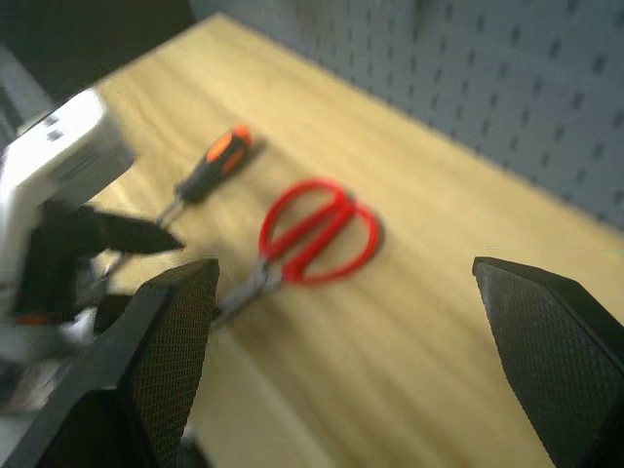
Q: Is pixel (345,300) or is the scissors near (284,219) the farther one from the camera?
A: scissors near (284,219)
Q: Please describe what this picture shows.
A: The picture shows a pair of red-handled scissors and an orange and black screwdriver on a light wooden surface beside a grey perforated panel, with the dark jaws of a gripper in the foreground and part of a white and black device at the left.
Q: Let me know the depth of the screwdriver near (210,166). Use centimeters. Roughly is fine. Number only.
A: 36
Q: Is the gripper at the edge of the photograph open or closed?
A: The gripper is open.
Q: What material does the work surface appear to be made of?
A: The surface appears to be made of wood.
